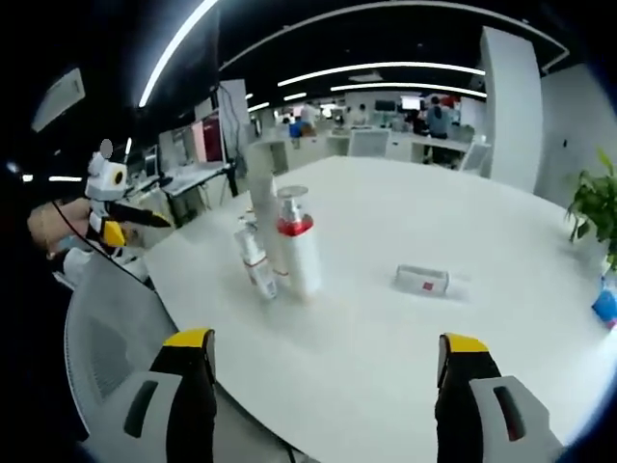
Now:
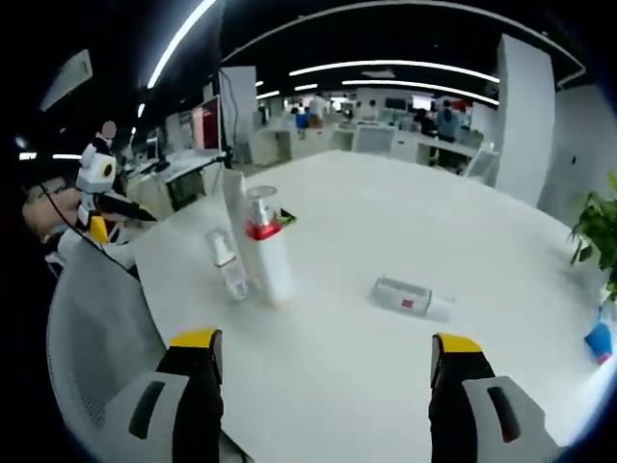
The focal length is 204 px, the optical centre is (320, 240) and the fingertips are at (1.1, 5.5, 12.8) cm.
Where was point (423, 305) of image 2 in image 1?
[442, 286]
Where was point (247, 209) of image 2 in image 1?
[278, 208]
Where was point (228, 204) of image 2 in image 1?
[256, 205]
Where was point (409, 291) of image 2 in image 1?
[428, 275]
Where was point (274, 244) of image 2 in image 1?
[305, 241]
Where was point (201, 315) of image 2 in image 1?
[231, 316]
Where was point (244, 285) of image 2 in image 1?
[274, 283]
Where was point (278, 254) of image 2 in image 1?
[308, 250]
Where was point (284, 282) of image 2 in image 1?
[315, 276]
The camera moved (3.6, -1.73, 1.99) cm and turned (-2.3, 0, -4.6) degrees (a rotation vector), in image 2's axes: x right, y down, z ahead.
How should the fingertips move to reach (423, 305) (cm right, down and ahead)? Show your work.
Match in image 1: (442, 286)
Lens distortion: large, but it has little effect on this depth
With the camera's turn undone = (442, 286) rotated by (2.3, 0, 4.6) degrees = (437, 287)
Disparity in y = 287 - 305 = -18 px
Pixels from centre = 287 - 240 = 47 px
Depth = (focal length · move down - pixels from centre · move ahead) / disparity = (204 · (-1.73) - 47 · 1.99) / (-18) = (-352.92 - 93.53) / (-18) = -446.45 / (-18) = 24.8 cm
Right of the camera ≈ 14.3 cm
Down from the camera ≈ 9.0 cm
Offset = (right, down, depth) - fingertips = (14.3, 9.0, 24.8) - (1.1, 5.5, 12.8) = (13.2, 3.5, 12.0) cm
Between the fingers? no
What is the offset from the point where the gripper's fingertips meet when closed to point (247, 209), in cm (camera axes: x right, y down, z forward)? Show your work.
Match in image 1: (278, 208)
Lens distortion: too large to triangulate
Estimated depth ≈ 22.1 cm
Right of the camera ≈ -8.4 cm
Down from the camera ≈ -3.5 cm
Offset = (right, down, depth) - fingertips = (-8.4, -3.5, 22.1) - (1.1, 5.5, 12.8) = (-9.5, -9.0, 9.3) cm
Between the fingers? no
